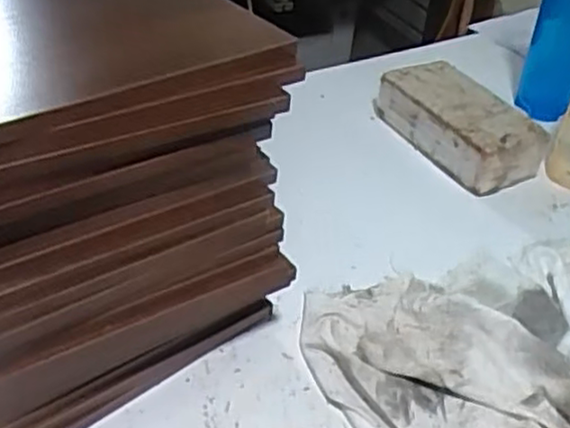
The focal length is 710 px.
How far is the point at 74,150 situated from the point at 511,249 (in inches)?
20.47

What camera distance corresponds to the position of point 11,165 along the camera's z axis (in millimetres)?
393

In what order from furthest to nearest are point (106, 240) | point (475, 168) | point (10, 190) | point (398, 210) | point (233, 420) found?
point (398, 210) → point (475, 168) → point (233, 420) → point (106, 240) → point (10, 190)

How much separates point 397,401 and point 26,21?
86.4 cm

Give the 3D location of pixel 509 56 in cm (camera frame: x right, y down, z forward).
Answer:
(38.2, -26.9, 121.6)

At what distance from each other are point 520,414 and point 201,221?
0.294 m

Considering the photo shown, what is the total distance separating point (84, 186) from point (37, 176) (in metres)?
0.031

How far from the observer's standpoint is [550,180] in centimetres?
87.3

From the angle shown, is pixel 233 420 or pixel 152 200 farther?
pixel 233 420

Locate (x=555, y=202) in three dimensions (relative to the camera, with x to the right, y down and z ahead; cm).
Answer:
(31.9, -1.4, 84.1)

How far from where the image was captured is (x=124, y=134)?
42.7cm

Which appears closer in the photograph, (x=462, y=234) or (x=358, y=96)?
(x=462, y=234)

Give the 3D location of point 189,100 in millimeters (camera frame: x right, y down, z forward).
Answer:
(-59, -71, 443)

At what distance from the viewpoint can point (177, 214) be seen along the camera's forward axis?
0.492 meters

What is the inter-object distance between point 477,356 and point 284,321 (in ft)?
0.576

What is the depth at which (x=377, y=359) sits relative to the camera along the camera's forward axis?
0.591 metres

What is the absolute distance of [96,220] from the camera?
452 mm

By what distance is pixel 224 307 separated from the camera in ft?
1.897

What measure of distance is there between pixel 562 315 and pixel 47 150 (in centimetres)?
47.7

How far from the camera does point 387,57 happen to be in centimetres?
110.6

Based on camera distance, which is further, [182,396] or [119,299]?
[182,396]

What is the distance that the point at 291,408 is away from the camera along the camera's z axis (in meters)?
0.586

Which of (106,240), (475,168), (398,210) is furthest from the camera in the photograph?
(398,210)
